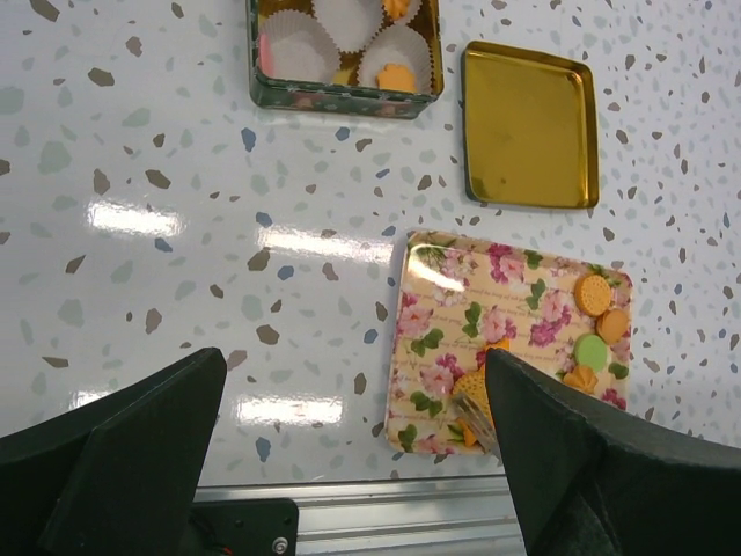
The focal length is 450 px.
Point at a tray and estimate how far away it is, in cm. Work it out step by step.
Pixel: (528, 109)
Endpoints: (530, 51), (530, 205)
Size in the image = 205 − 51 = 154 px
Actual size ≈ 17.6 cm
Distance from the camera = focal length × actual size / size in the image = 450 × 17.6 / 154 = 51.4 cm
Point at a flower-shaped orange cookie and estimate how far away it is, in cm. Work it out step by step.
Pixel: (395, 78)
Endpoints: (378, 75), (415, 80)
Size in the image = √((415 − 378)² + (80 − 75)²) = 37 px
Actual size ≈ 3.7 cm
Distance from the camera = focal length × actual size / size in the image = 450 × 3.7 / 37 = 45.0 cm
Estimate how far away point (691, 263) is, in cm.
59.0
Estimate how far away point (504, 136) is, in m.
0.498
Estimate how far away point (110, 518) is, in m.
0.083
